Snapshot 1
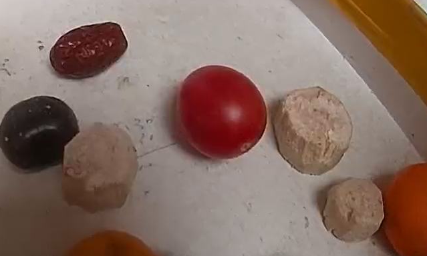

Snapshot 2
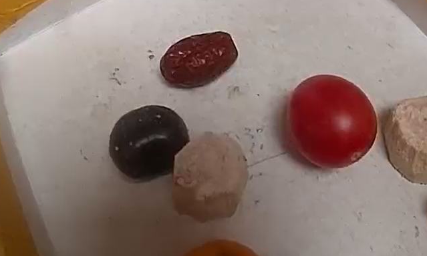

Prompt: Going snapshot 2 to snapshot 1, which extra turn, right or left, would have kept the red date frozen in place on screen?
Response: left

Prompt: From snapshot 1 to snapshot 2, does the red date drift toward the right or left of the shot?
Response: right

